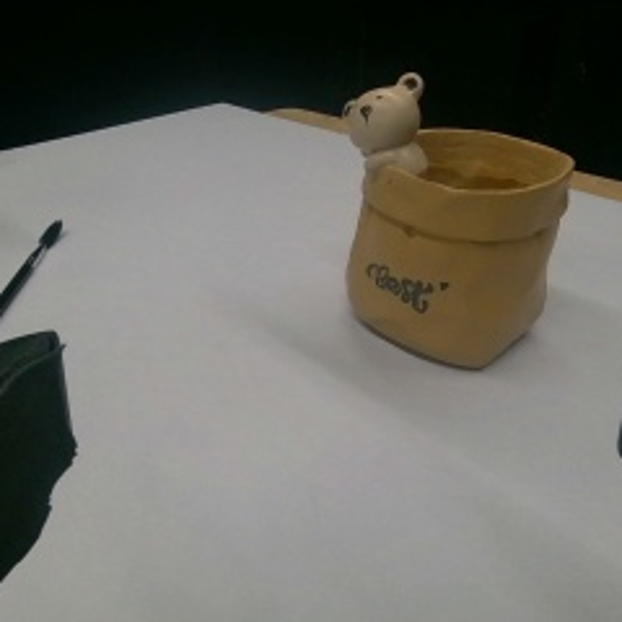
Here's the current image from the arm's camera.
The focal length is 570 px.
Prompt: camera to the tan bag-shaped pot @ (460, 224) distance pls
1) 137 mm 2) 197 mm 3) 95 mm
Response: 2)

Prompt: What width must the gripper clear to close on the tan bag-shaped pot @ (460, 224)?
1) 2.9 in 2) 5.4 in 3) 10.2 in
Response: 1)

